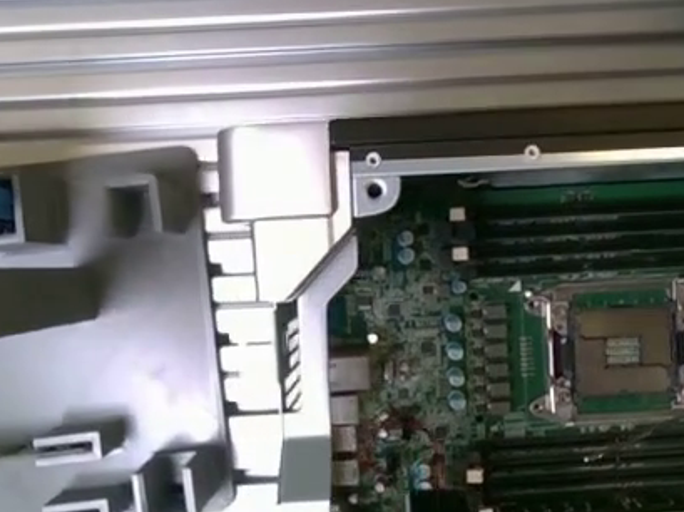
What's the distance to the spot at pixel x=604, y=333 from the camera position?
34.7 cm

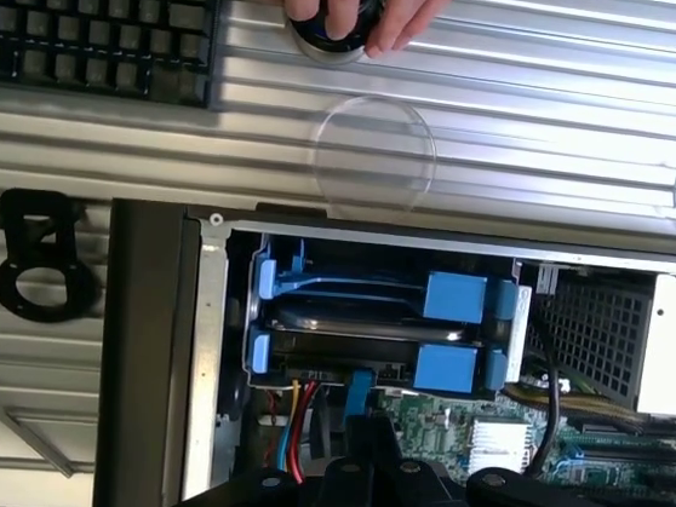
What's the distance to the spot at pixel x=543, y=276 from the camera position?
22.8 cm

